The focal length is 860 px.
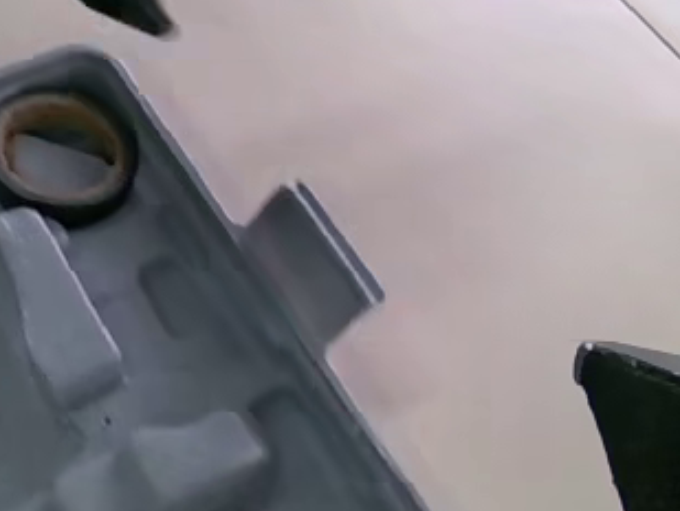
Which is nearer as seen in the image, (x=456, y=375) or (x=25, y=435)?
(x=25, y=435)

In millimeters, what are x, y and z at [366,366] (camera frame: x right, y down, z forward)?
(7, 30, 235)

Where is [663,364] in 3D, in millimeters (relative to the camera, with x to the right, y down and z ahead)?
(33, 12, 95)

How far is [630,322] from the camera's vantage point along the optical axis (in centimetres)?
26.0

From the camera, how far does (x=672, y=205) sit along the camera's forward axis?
0.288 meters

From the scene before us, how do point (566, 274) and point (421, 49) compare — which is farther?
point (421, 49)

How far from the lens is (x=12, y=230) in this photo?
0.714 feet

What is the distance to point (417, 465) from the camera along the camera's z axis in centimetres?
22.3

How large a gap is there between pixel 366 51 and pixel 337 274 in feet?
0.363

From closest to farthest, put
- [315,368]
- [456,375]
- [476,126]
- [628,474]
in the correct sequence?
[628,474] < [315,368] < [456,375] < [476,126]

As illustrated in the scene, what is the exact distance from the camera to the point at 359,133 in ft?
0.909

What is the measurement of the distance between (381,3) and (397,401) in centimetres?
14.9

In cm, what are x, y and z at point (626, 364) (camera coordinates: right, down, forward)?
(3.1, 1.2, 9.8)

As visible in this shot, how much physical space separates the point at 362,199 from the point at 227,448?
96 mm

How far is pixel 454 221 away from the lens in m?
0.267

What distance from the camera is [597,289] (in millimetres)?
264

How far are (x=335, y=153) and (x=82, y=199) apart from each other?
0.081m

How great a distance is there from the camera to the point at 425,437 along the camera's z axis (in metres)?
0.228

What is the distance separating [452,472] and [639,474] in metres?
0.134

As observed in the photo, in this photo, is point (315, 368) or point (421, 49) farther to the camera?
point (421, 49)

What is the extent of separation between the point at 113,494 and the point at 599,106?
0.206 m

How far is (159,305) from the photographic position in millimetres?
225

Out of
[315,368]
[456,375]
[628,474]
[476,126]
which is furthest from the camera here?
[476,126]
